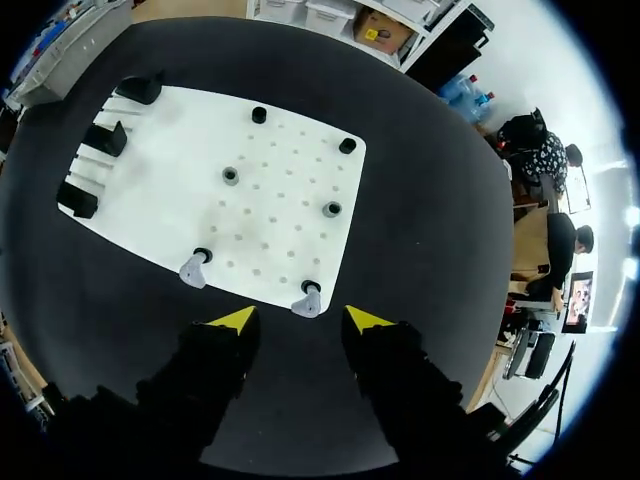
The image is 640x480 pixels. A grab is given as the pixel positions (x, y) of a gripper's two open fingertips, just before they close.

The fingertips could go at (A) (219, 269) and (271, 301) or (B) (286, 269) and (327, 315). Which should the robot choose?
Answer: B

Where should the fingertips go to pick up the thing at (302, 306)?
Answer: [[271, 265], [333, 321]]

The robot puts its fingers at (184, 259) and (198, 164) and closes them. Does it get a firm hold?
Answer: No

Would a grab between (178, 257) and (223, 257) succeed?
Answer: Yes

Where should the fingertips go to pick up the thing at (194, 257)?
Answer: [[178, 264], [225, 266]]

